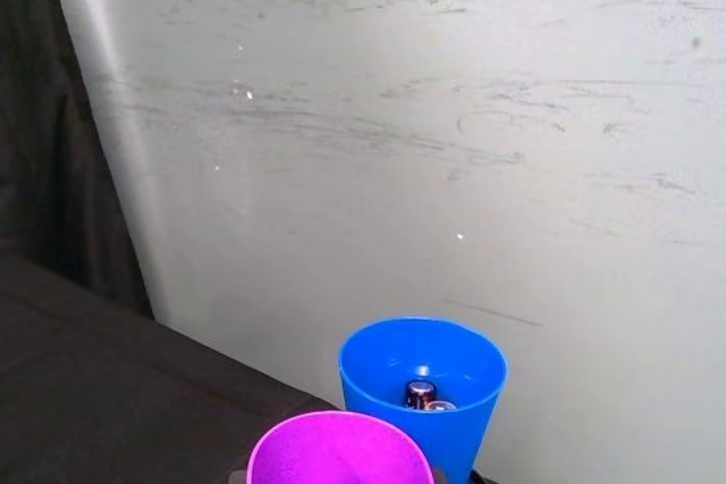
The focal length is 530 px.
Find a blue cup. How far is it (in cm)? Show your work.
Pixel: (396, 352)
Edges: (363, 328), (485, 430)
Span in pixels = √((485 - 363)² + (430 - 328)²) = 159 px
Real span ≈ 6.4 cm
Depth = focal length · real span / span in pixels = 530 · 6.4 / 159 = 21.3 cm
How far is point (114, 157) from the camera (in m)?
0.975
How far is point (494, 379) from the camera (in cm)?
20.2
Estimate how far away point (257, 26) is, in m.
0.666
